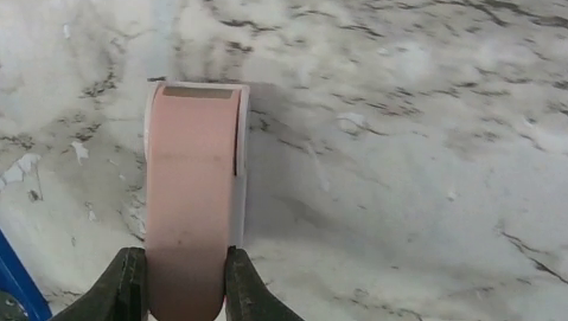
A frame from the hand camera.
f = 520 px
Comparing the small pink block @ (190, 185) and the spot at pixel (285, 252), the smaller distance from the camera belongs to the small pink block @ (190, 185).
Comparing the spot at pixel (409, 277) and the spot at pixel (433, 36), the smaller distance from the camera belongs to the spot at pixel (433, 36).
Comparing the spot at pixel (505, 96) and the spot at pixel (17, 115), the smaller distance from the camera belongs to the spot at pixel (505, 96).
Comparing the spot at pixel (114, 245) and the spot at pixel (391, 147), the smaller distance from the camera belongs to the spot at pixel (391, 147).
